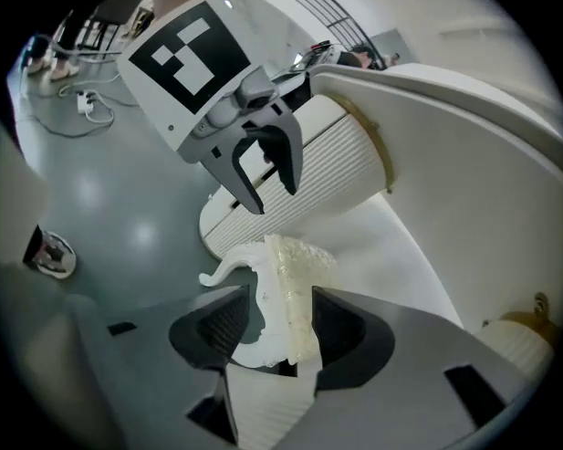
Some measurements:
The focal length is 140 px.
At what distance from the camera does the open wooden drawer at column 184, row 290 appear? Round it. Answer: No open wooden drawer in view, so I can't say.
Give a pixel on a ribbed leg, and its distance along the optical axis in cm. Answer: column 337, row 163, 30 centimetres
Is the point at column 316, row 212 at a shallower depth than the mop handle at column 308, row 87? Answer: I can't answer that: there isn't a mop handle in the photo.
